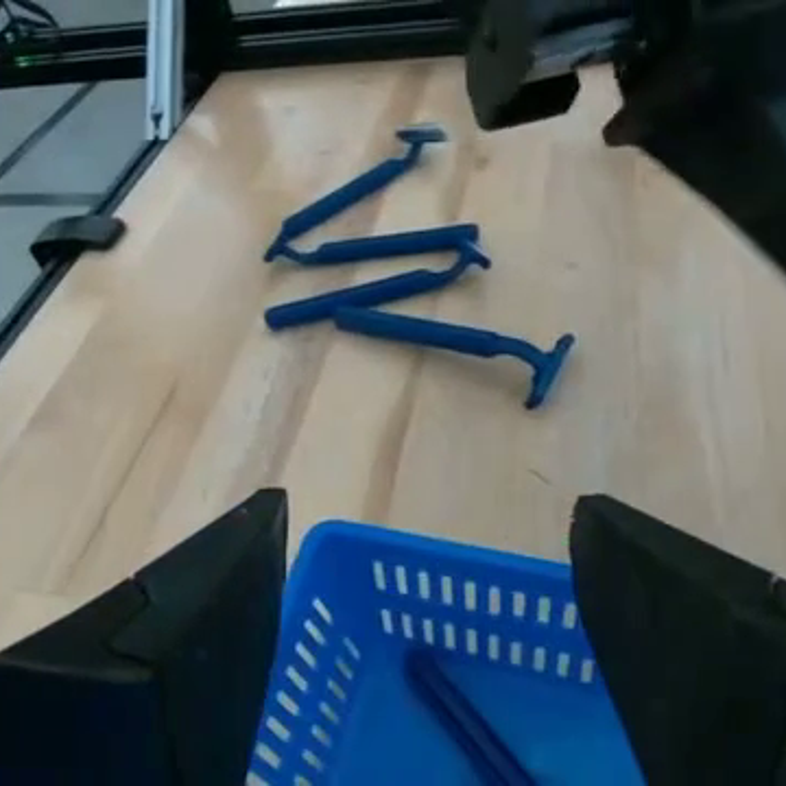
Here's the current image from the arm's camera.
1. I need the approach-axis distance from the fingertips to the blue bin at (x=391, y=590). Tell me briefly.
The approach-axis offset between the TCP and the blue bin at (x=391, y=590) is 8.7 centimeters.
